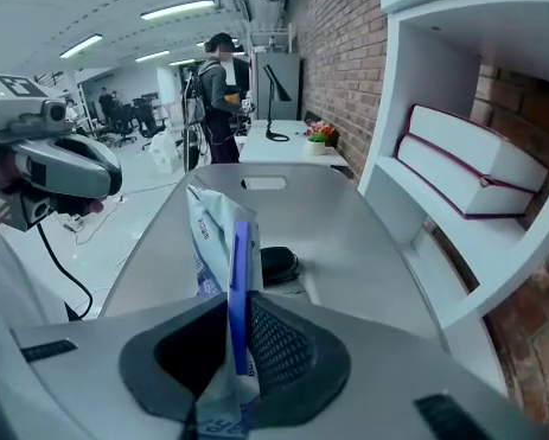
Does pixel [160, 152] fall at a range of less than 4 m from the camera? yes
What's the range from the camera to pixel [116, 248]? 1.25 m
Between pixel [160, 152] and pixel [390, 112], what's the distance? 2.75 m
